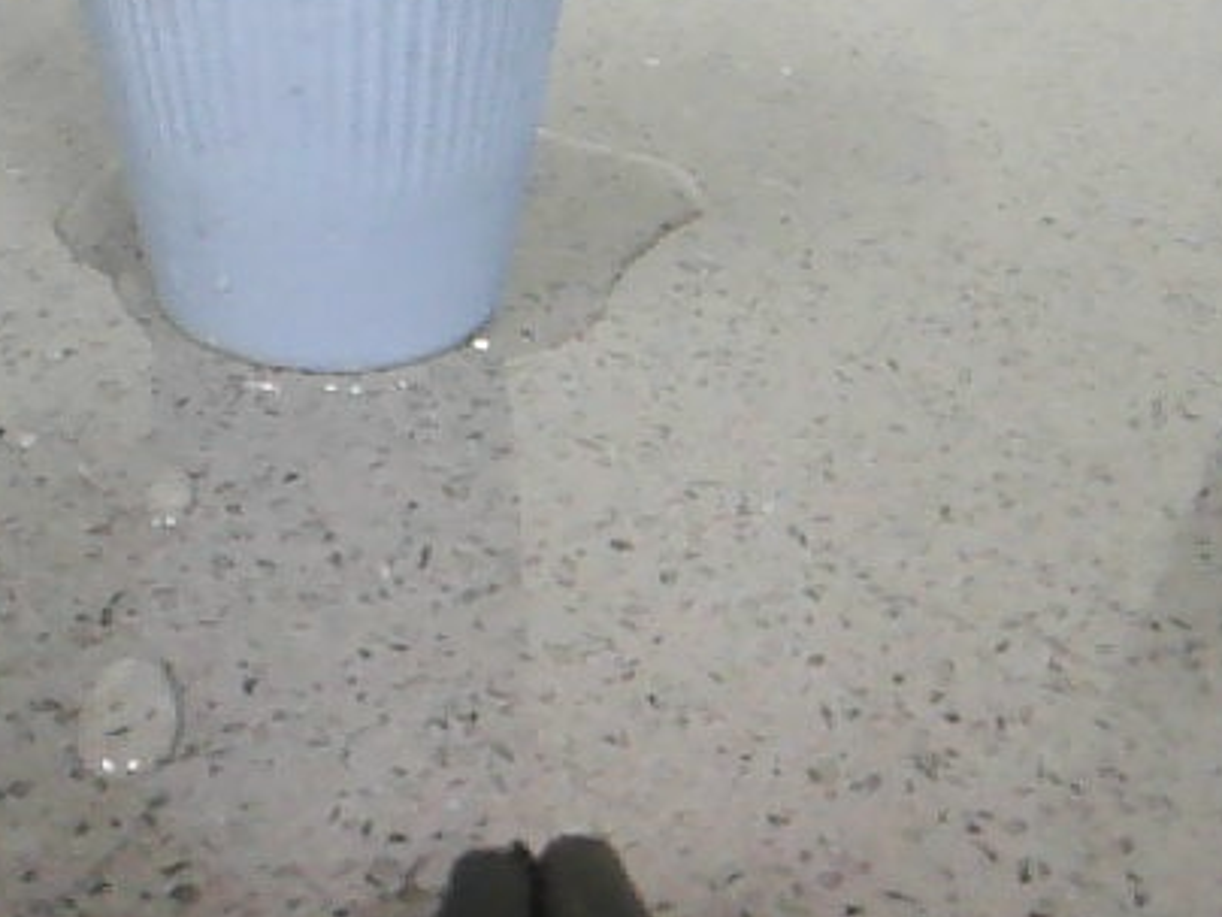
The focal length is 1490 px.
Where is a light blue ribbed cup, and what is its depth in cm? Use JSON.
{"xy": [319, 31], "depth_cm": 18.3}
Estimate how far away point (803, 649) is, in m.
0.184
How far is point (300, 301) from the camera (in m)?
0.214
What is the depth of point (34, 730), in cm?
16.2
